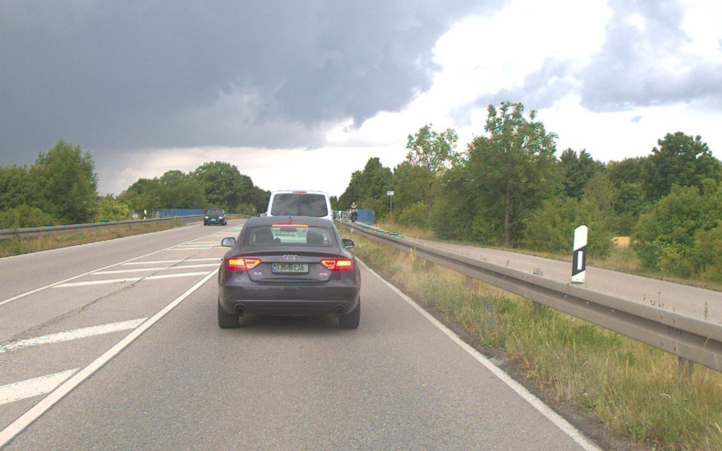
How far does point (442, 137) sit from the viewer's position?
168 feet

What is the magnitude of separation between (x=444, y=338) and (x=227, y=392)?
375cm

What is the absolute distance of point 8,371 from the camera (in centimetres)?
785

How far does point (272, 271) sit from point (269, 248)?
267 millimetres

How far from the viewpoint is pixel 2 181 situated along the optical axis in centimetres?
4545

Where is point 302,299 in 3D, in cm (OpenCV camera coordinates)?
(-69, 83, 1003)

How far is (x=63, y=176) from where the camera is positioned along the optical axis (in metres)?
48.3

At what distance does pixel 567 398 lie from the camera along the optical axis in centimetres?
685

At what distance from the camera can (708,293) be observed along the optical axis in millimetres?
16603

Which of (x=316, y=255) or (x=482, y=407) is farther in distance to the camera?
(x=316, y=255)

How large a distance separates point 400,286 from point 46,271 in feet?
29.7

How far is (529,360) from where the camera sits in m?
8.01

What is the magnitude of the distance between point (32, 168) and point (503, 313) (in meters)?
43.0

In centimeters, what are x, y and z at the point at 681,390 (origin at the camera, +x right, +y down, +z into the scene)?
(226, 111, 611)

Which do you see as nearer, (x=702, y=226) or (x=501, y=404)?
(x=501, y=404)

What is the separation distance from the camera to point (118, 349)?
9.21 meters

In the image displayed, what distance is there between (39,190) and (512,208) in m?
27.2

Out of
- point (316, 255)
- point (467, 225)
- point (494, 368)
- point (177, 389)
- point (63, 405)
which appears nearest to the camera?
point (63, 405)

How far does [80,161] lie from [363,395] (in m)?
45.7

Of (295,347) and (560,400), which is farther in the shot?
(295,347)

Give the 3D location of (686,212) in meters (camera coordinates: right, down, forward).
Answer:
(8.45, -0.34, 22.32)

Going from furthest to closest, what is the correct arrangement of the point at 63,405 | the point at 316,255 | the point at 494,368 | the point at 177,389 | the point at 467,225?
the point at 467,225, the point at 316,255, the point at 494,368, the point at 177,389, the point at 63,405

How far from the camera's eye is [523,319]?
398 inches
